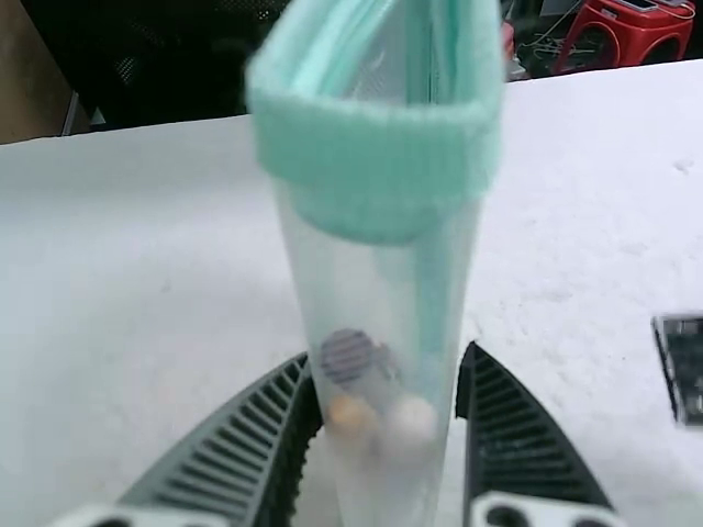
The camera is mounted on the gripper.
Taking point 470,269 as the reference, point 188,69 is farther away by 272 mm.
The range from the camera to point 685,135 is 462 mm.
Of point 167,260 and point 578,361, the camera is closer to point 578,361.
The estimated distance from point 470,269 to point 167,260 is 216 mm.
